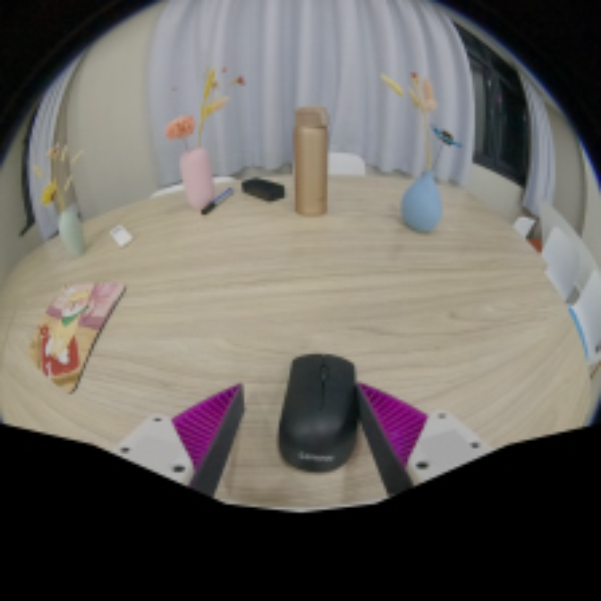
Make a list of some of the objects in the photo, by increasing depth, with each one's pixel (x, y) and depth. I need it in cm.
- black computer mouse: [320, 411], 14.0 cm
- artificial flower: [444, 135], 26.3 cm
- artificial flower: [181, 127], 32.1 cm
- blue vase: [422, 205], 36.4 cm
- small white box: [122, 237], 40.4 cm
- pink vase: [197, 175], 42.5 cm
- black case: [261, 189], 48.8 cm
- white chair: [350, 165], 97.6 cm

